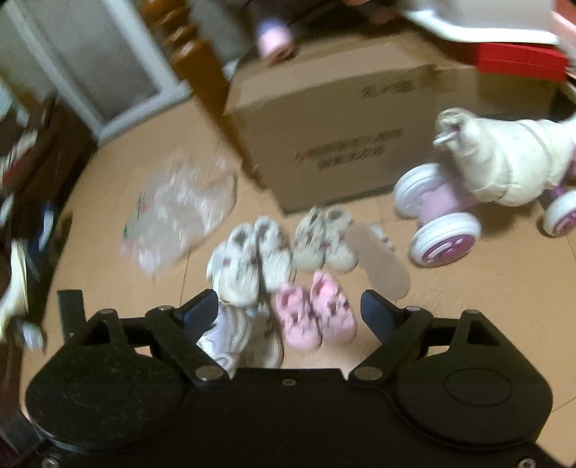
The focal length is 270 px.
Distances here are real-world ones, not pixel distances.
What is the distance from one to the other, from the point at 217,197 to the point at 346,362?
503 mm

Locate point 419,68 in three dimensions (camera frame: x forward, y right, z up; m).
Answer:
(0.327, 0.206, 0.259)

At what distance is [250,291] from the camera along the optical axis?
0.47 metres

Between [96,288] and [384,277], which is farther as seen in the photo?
[96,288]

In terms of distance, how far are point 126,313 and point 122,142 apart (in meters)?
1.17

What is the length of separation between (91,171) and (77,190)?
15.2cm

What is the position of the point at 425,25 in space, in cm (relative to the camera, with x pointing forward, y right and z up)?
(31.7, 24.0, 36.5)

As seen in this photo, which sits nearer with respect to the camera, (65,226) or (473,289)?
(473,289)

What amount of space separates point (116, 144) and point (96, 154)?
0.847 ft

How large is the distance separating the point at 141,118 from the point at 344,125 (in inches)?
58.81

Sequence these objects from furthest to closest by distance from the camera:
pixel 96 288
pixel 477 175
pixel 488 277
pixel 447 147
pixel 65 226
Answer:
1. pixel 65 226
2. pixel 96 288
3. pixel 488 277
4. pixel 447 147
5. pixel 477 175

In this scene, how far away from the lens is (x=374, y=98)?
384mm

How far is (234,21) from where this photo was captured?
1014 millimetres

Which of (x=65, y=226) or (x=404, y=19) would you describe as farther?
(x=65, y=226)

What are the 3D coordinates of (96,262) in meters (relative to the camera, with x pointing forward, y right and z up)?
(0.805, -0.719, -0.112)

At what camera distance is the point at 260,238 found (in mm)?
544

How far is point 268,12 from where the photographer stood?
1.410 ft

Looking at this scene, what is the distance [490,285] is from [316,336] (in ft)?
1.18

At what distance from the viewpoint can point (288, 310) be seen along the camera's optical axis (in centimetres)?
46.9

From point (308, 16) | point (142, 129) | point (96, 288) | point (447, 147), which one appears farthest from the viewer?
point (142, 129)

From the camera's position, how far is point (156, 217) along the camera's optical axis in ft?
2.09

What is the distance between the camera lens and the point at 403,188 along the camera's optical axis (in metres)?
0.46

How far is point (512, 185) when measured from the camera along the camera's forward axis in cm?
26.6
